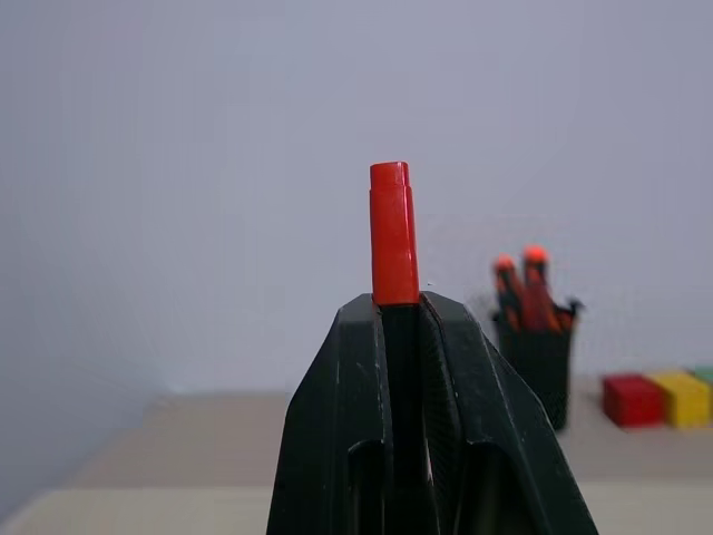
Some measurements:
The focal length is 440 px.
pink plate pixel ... not in the image
